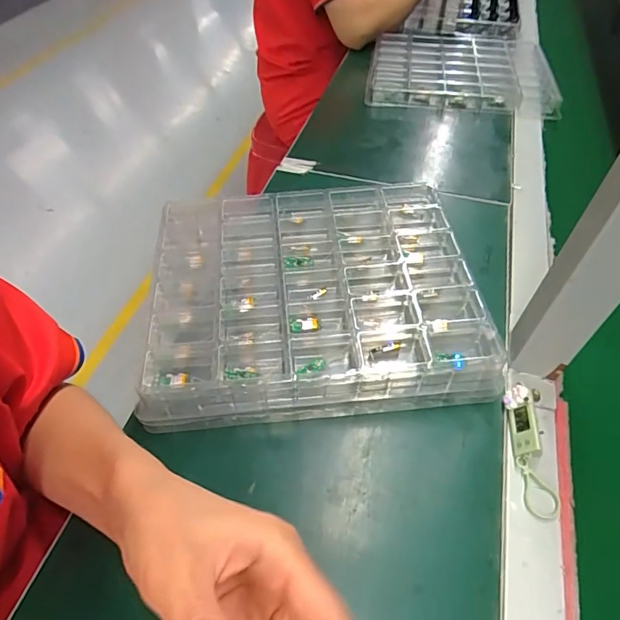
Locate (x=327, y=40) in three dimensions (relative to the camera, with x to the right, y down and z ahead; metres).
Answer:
(0.035, -0.533, 0.910)

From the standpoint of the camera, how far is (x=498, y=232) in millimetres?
578

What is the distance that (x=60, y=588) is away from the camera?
12.10 inches

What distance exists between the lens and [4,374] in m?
0.27

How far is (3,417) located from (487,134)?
2.231 feet

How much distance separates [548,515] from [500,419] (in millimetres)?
78

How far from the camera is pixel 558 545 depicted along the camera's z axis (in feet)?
1.06

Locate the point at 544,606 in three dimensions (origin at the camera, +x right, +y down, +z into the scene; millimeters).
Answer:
(153, 194, 300)

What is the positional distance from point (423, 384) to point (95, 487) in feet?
0.81

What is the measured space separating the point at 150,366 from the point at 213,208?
0.629ft

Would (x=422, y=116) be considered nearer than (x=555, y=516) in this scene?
No

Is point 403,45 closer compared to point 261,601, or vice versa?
point 261,601

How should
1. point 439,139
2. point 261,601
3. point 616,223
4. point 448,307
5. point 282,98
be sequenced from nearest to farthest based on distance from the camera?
point 261,601 → point 616,223 → point 448,307 → point 439,139 → point 282,98

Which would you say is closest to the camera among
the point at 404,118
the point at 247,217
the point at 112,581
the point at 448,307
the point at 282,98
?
the point at 112,581

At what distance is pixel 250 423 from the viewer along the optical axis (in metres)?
0.38

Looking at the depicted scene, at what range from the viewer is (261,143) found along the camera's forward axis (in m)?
1.17

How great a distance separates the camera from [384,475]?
0.35m

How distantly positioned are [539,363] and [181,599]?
1.131ft

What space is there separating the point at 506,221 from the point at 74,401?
1.647 feet

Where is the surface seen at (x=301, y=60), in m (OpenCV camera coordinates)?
(-0.018, -0.526, 0.967)

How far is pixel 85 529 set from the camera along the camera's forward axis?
1.064 ft

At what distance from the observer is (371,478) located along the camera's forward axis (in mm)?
352

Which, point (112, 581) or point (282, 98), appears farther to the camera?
point (282, 98)
